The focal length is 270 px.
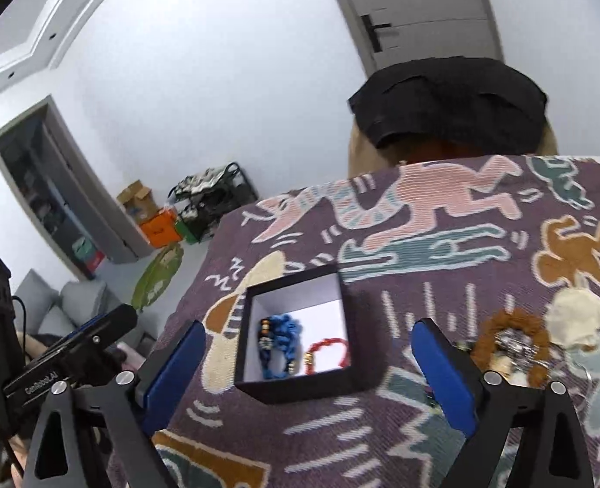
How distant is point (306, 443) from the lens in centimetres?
19.0

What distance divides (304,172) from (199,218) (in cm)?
90.2

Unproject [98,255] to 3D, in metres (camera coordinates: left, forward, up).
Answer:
(2.706, 2.854, -0.143)

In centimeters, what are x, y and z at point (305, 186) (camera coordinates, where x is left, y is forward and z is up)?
(-3.7, 191.3, 41.7)

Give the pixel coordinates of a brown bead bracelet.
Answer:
(487, 343)

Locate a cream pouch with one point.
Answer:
[577, 318]

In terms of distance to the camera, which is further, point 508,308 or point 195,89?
point 195,89

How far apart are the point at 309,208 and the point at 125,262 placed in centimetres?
305.8

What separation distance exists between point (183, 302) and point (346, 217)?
296 millimetres

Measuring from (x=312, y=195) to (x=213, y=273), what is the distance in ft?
0.70

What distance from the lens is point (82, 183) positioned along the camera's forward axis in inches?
77.02

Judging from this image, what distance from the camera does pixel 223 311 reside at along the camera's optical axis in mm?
363

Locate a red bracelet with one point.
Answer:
(329, 350)

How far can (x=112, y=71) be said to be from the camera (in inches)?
54.71

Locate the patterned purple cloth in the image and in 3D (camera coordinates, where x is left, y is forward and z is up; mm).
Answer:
(455, 252), at (-183, 278, -10)

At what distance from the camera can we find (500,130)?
397 millimetres

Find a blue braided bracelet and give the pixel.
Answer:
(279, 339)

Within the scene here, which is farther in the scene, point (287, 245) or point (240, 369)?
point (287, 245)

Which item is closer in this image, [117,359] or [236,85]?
[117,359]

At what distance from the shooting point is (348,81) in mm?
1341

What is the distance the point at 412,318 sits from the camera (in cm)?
24.6

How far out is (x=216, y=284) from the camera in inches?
16.23
